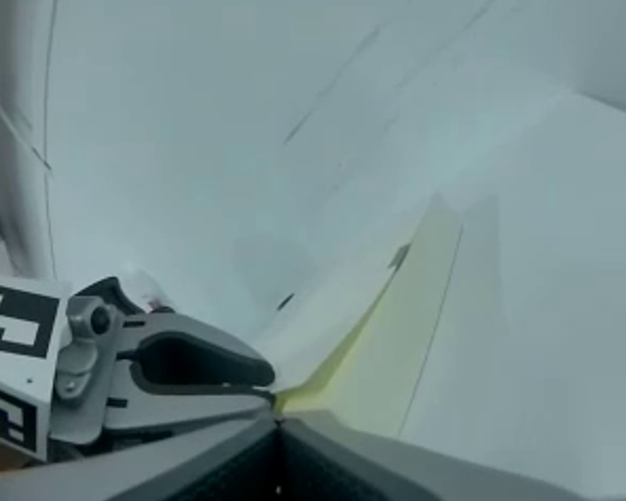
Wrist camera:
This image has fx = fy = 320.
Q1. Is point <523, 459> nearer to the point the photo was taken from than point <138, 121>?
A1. yep

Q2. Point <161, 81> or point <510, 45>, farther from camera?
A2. point <161, 81>

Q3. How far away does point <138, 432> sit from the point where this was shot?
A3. 14.7 centimetres

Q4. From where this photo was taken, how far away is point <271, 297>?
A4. 106.5 centimetres

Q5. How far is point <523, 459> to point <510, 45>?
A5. 60.3 centimetres

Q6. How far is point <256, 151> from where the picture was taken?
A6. 79.9 centimetres

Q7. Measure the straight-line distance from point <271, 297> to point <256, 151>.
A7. 49.3 centimetres

